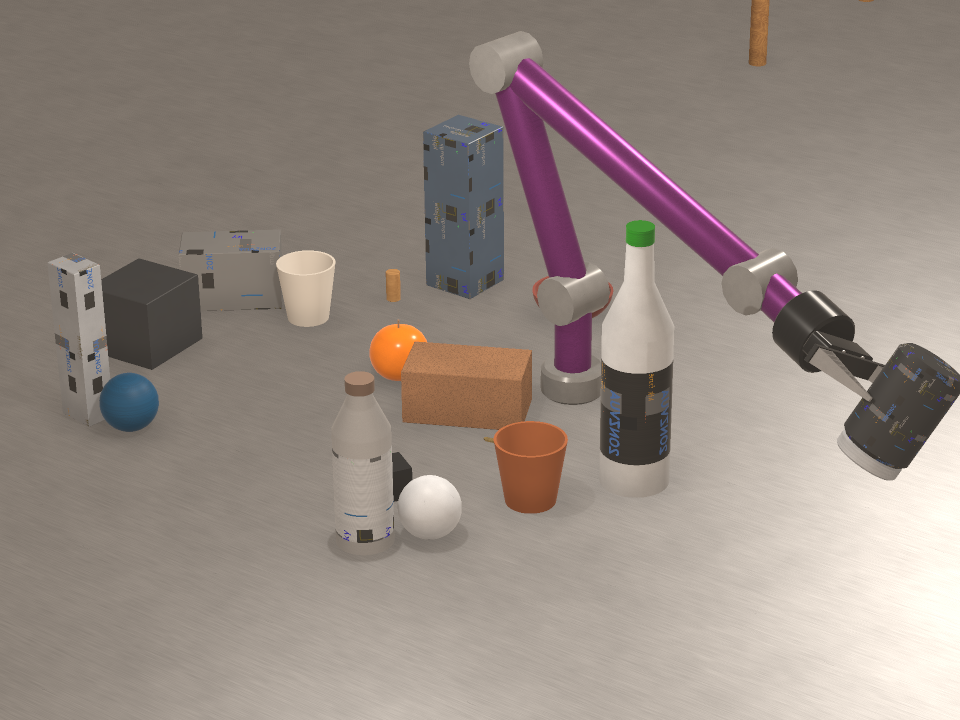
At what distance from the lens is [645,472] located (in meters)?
2.474

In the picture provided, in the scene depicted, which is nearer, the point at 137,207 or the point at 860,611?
the point at 860,611

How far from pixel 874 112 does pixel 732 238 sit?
3.477 feet

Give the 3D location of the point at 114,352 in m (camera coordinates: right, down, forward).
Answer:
(-0.438, -0.009, 2.782)

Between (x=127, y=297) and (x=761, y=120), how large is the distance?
1.142 metres

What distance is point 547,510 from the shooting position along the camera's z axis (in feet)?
8.086

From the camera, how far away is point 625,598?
231.2 centimetres

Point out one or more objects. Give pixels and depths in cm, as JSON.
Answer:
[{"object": "cylinder", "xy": [393, 285], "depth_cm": 290.9}, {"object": "box", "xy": [150, 312], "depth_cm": 273.0}]

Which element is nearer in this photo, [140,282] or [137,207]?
[140,282]

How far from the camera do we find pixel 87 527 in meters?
2.442

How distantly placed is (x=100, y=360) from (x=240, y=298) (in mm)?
316

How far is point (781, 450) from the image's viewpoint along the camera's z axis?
257.5 centimetres

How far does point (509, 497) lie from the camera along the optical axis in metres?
2.460

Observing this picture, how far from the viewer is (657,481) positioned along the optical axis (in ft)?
8.157

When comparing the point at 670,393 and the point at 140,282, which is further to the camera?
the point at 140,282

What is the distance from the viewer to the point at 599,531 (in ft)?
7.959

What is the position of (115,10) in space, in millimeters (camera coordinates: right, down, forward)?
(-619, -593, 3940)

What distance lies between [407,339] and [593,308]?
224 mm
